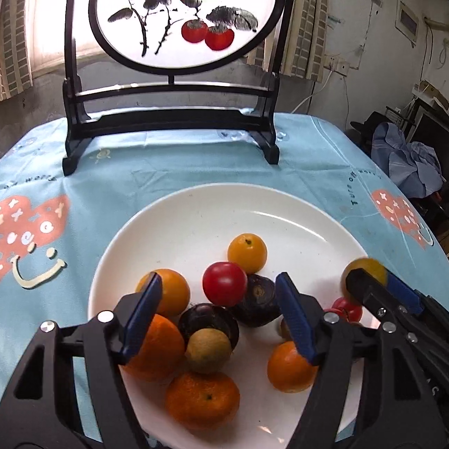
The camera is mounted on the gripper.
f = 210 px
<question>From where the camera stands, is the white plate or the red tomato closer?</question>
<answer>red tomato</answer>
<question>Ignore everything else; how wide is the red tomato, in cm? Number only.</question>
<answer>3.0</answer>
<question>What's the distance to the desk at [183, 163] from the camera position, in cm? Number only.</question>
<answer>30.3</answer>
